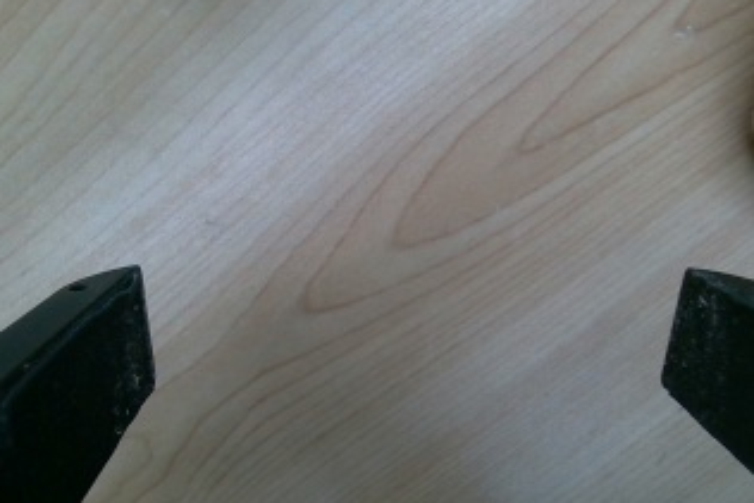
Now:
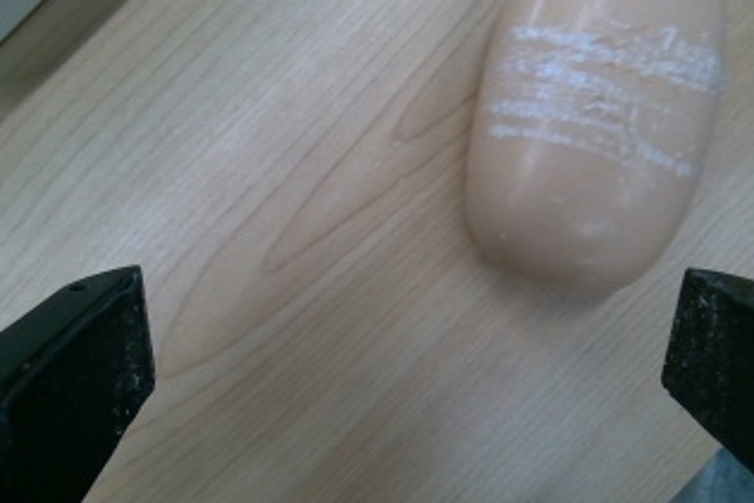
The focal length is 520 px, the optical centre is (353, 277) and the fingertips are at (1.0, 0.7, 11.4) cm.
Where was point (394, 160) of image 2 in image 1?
[674, 52]
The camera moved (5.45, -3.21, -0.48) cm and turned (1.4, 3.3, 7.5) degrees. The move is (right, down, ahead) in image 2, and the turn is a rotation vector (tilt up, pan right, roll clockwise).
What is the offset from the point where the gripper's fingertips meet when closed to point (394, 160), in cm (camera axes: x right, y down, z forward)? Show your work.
In image 1: (674, 52)
Lens distortion: small
Without the rotation = (674, 52) rotated by (-1.4, -3.3, -7.5) degrees = (601, 37)
Shift in x = 601 - 394 = 207 px
Pixels from centre = 601 - 353 = 248 px
Depth = (focal length × move right - pixels from centre × move ahead) / shift = (520 × 5.45 - 248 × (-0.48)) / 207 = (2834 - (-119.04)) / 207 = 2953.04 / 207 = 14.3 cm
Right of the camera = (x - centre x) × depth / focal length = (394 - 353) × 14.3 / 520 = 1.1 cm
Down from the camera = (y - centre y) × depth / focal length = (160 - 277) × 14.3 / 520 = -3.2 cm
Offset = (right, down, depth) - fingertips = (1.1, -3.2, 14.3) - (1.0, 0.7, 11.4) = (0.1, -3.9, 2.9) cm
Between the fingers? no
